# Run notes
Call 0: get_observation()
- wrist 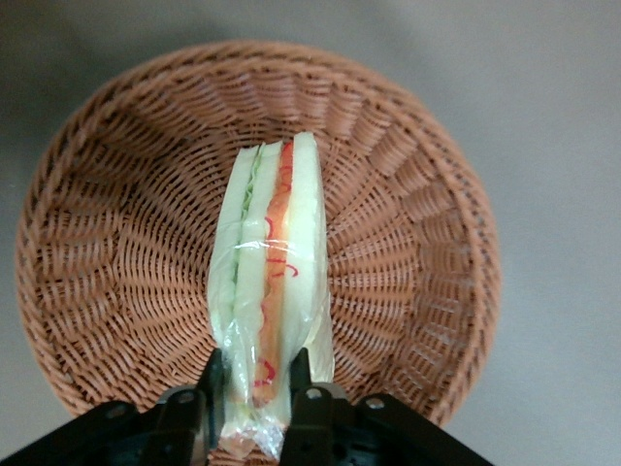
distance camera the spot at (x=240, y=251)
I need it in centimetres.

16.4 cm

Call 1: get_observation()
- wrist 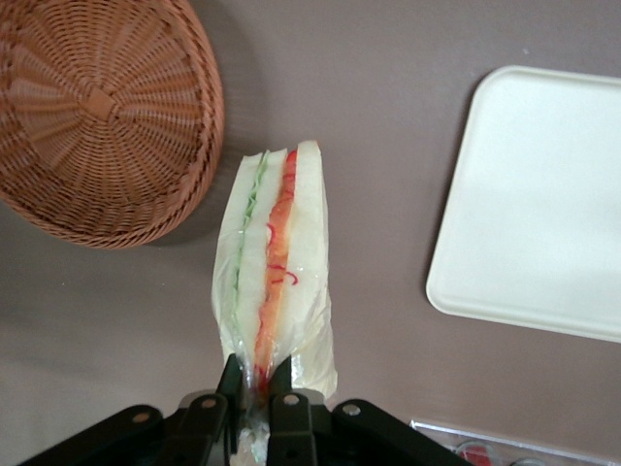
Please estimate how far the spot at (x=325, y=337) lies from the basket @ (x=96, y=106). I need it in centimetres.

38.3 cm

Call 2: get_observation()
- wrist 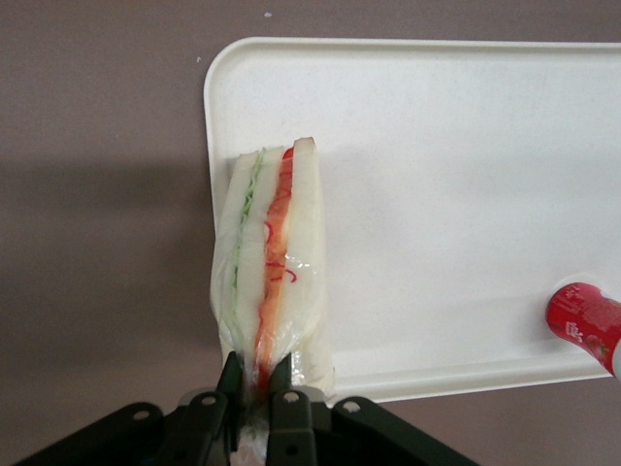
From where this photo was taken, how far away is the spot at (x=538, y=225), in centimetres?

30.0 cm

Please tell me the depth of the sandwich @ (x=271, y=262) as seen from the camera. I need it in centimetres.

15.3 cm

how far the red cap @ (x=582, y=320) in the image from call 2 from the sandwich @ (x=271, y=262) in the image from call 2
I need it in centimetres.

27.2 cm

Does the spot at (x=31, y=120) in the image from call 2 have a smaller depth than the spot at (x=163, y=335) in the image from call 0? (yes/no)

yes

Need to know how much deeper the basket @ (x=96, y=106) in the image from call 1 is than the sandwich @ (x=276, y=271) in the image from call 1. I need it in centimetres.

24.8 cm

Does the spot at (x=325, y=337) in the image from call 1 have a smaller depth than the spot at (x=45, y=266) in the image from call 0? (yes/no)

yes

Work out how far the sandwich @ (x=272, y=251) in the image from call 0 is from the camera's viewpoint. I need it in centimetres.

16.3 cm

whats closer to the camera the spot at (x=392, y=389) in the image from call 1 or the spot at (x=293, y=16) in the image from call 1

the spot at (x=293, y=16) in the image from call 1

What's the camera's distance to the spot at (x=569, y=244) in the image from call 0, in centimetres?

27.8 cm

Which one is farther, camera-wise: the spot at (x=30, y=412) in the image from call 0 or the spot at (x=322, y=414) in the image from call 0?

the spot at (x=30, y=412) in the image from call 0

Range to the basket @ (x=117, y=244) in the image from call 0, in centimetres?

26.5 cm

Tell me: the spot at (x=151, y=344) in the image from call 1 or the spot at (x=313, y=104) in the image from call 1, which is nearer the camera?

the spot at (x=313, y=104) in the image from call 1

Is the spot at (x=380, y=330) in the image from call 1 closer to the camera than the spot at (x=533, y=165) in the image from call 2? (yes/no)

no

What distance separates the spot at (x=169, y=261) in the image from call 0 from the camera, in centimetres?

26.3 cm

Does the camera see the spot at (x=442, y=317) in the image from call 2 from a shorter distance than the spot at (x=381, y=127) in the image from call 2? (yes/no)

no

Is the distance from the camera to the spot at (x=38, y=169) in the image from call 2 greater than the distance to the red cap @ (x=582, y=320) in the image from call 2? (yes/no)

no

